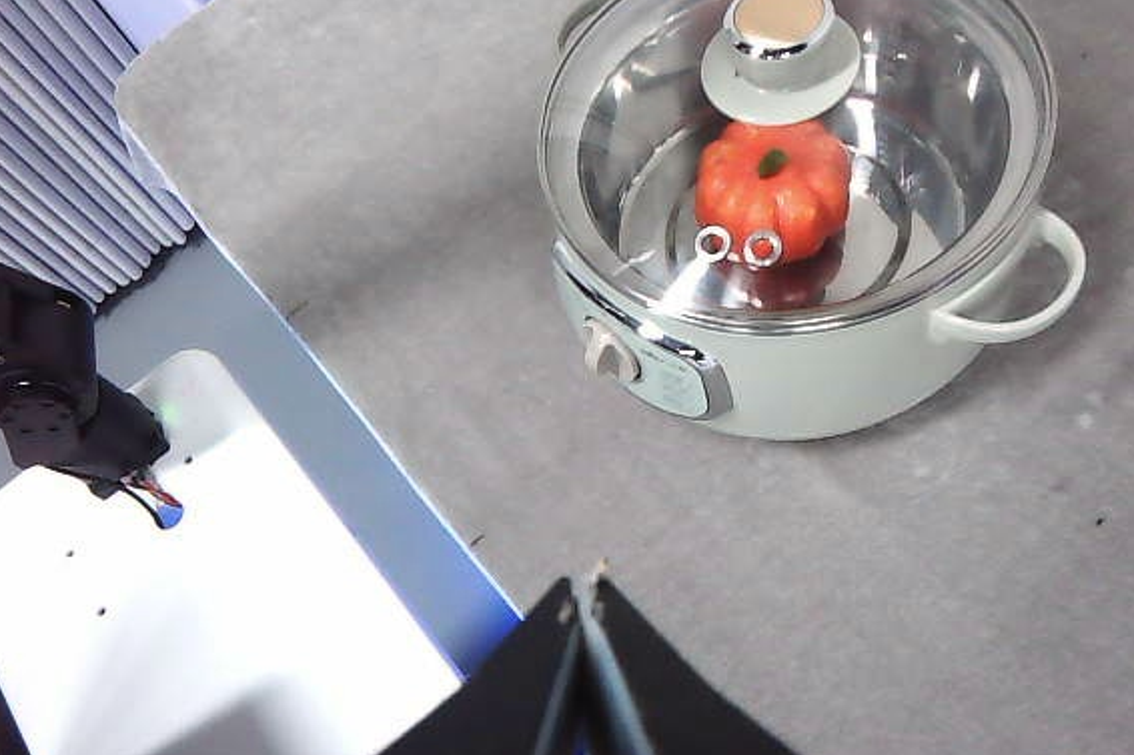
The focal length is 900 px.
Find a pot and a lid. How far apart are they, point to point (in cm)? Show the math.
Pot: at (938, 99), depth ≈ 47.4 cm
Lid: at (782, 207), depth ≈ 45.7 cm
Gap in the image plane ≈ 10.4 cm
Depth gap = 47.4 - 45.7 = 1.7 cm
Total distance = √(gap in the image plane² + depth gap²) = √(10.4² + 1.7²) = 10.5 cm
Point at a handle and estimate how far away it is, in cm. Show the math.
Pixel: (1050, 233)
Edges: (967, 342), (1077, 236)
Size in the image = √((1077 - 967)² + (342 - 236)²) = 153 px
Actual size ≈ 6.7 cm
Distance = focal length · actual size / size in the image = 900 · 6.7 / 153 = 39.4 cm
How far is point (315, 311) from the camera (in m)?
0.61
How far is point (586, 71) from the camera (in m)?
0.49
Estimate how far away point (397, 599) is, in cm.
51.8
